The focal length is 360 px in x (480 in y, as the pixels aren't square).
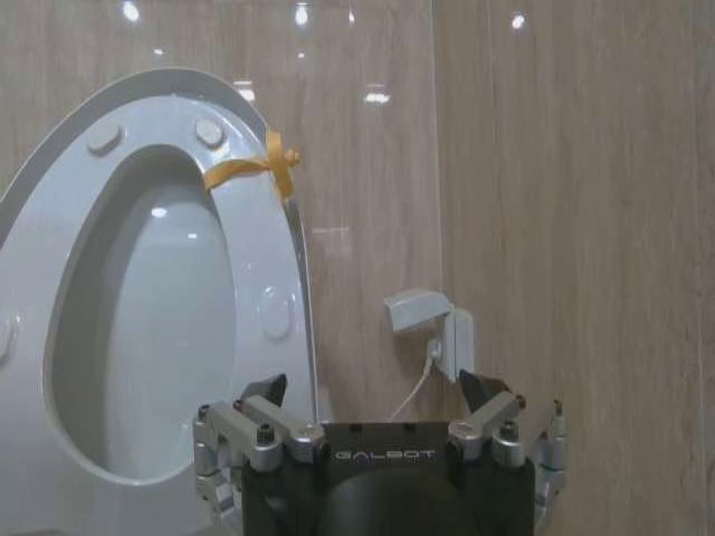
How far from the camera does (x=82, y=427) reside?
39.3 centimetres

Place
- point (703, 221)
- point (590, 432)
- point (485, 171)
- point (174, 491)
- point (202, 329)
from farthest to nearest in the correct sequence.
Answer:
point (485, 171) > point (202, 329) > point (590, 432) > point (174, 491) > point (703, 221)

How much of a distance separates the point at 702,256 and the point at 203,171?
0.491 meters

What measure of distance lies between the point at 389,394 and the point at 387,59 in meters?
0.515

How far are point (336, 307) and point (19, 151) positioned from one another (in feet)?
2.060

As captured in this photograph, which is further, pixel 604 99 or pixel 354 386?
pixel 354 386

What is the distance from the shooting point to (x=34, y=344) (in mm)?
365

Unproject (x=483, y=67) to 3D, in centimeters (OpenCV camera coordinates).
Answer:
(20.5, -26.3, 59.8)

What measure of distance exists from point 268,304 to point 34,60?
2.216 ft

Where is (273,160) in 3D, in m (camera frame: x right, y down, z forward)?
(-0.103, -0.102, 0.421)

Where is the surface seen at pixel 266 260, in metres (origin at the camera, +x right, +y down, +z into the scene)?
(-0.107, -0.013, 0.407)

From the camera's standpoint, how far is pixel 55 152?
17.32 inches

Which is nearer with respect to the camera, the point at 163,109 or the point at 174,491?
the point at 174,491

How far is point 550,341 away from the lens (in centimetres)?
45.5

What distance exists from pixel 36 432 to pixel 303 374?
0.858ft

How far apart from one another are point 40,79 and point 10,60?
5.5cm

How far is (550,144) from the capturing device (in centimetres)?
43.9

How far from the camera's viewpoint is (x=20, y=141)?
660 mm

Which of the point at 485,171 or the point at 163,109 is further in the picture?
the point at 485,171

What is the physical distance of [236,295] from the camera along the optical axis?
39.4 cm

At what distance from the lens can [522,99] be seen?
49.2cm

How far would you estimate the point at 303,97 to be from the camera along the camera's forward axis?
0.726 meters

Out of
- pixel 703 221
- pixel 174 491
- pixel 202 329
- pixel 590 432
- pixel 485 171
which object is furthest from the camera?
pixel 485 171
